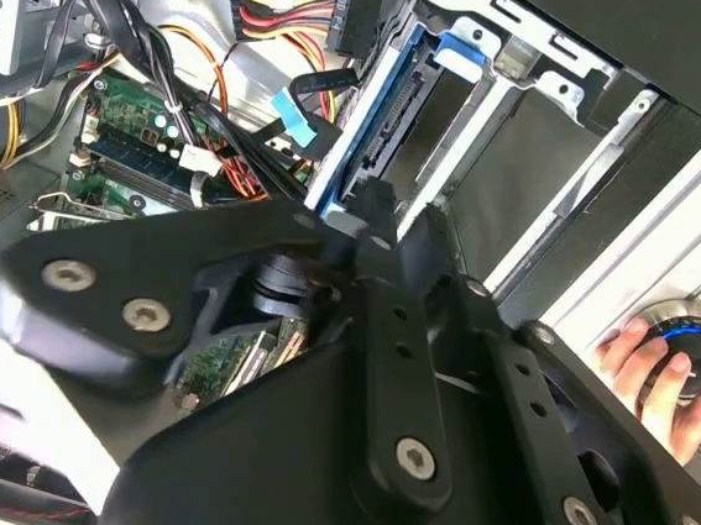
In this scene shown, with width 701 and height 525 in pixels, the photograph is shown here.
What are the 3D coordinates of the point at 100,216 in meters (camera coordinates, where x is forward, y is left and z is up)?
(0.356, 0.180, 0.033)

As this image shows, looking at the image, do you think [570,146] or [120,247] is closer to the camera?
[120,247]

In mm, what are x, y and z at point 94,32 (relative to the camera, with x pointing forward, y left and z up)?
(269, 142, 127)

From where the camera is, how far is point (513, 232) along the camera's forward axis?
245mm

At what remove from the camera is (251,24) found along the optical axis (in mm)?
171

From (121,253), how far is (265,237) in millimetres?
29

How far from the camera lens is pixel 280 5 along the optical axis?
0.155 meters

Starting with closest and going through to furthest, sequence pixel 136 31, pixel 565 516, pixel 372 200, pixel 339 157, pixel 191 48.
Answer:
pixel 565 516 < pixel 372 200 < pixel 339 157 < pixel 136 31 < pixel 191 48

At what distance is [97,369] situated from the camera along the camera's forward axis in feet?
0.212

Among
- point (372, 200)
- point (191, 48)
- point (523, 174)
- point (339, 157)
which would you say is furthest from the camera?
point (191, 48)

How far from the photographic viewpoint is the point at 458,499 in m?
0.069

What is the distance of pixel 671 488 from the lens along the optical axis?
0.084m

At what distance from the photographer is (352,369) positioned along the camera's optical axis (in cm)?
8.1

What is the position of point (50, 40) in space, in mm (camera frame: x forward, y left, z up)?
(233, 144, 107)

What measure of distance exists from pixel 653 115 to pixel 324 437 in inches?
6.05

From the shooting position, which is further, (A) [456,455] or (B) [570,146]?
(B) [570,146]

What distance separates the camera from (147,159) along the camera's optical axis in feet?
1.063

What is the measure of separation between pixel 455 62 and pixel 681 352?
1.098 ft

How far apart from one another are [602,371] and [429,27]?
0.357 meters

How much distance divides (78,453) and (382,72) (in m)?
0.153

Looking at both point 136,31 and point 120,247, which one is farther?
point 136,31

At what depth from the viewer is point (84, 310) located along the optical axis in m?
0.066

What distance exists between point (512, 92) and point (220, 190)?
7.66 inches
